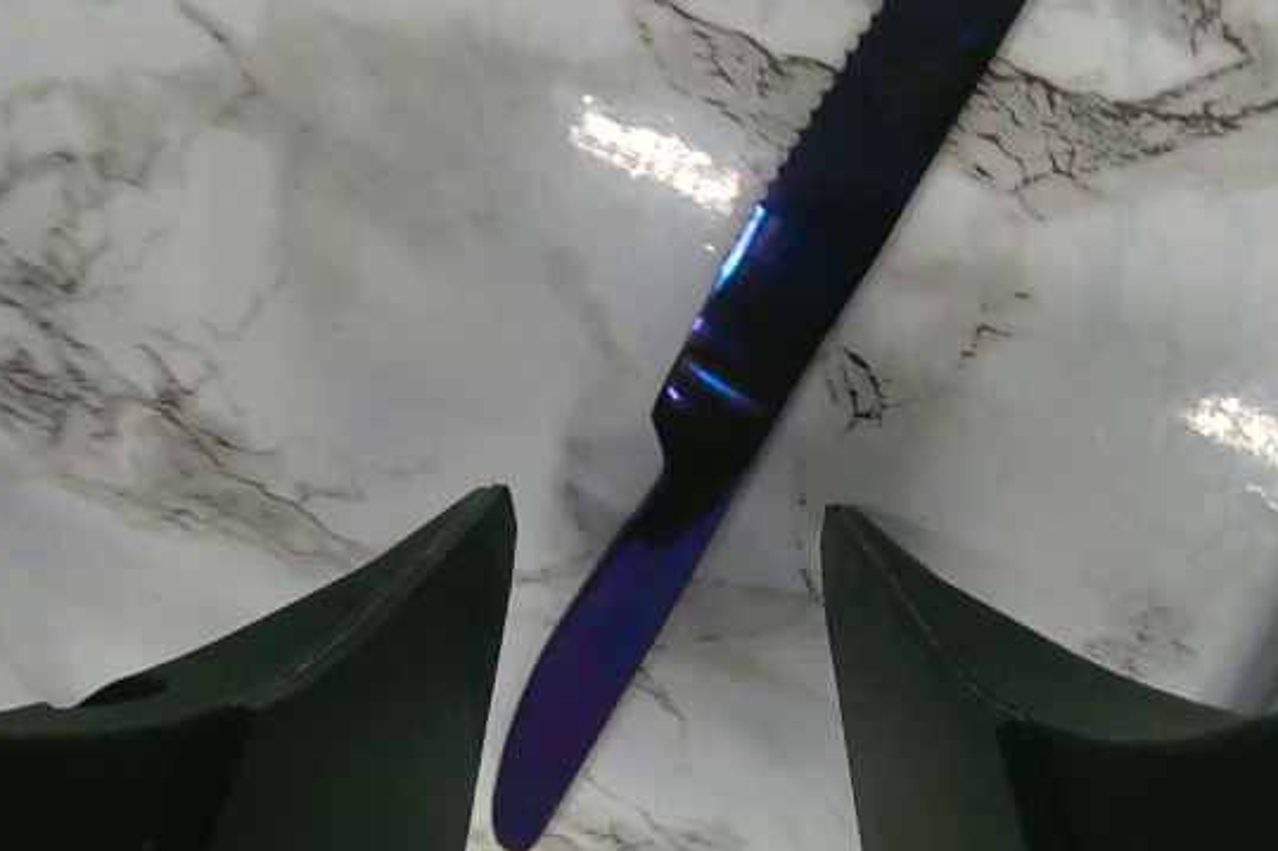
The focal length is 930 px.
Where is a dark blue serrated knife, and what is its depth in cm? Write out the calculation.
Position in the image: (804, 250)
Edges: (716, 282), (821, 342)
Apparent size = √((821 − 716)² + (342 − 282)²) = 121 px
True size ≈ 1.9 cm
Depth = focal length × true size ÷ apparent size = 930 × 1.9 ÷ 121 = 14.6 cm
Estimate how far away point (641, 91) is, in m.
0.143
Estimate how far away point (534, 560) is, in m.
0.174
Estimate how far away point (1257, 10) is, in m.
0.119
